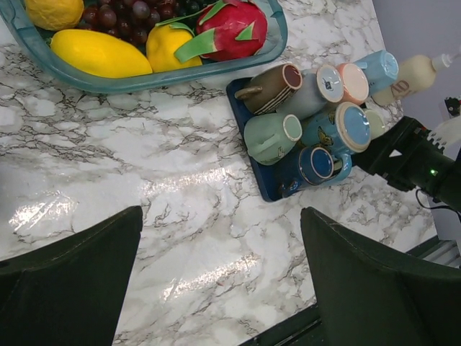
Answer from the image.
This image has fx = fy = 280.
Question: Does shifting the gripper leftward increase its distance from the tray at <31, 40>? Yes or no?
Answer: no

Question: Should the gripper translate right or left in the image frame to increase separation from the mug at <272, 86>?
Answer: left

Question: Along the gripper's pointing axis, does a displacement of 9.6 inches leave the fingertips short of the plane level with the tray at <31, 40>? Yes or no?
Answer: no

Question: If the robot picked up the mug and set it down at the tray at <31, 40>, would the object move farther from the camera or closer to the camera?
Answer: closer

